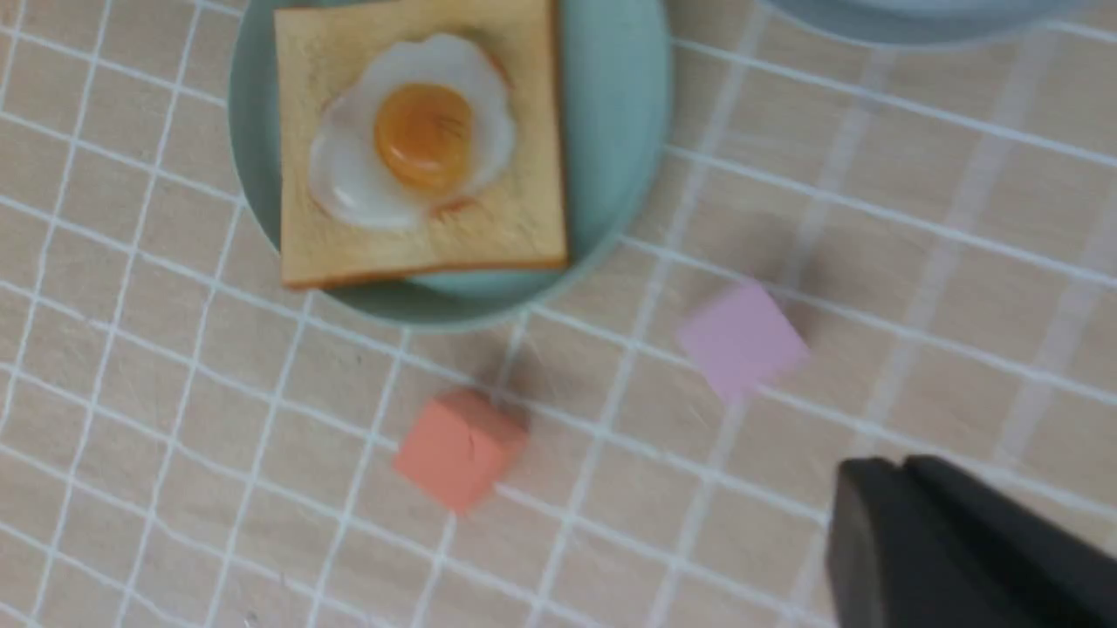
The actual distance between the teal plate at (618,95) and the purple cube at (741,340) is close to 10.9 cm.
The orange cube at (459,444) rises 3.5 cm from the work surface.
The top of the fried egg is 3.9 cm above the work surface.
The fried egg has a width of 8.5 cm.
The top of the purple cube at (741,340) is 3.4 cm above the work surface.
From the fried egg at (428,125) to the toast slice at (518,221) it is 4.9 cm.
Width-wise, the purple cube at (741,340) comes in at 3.5 cm.
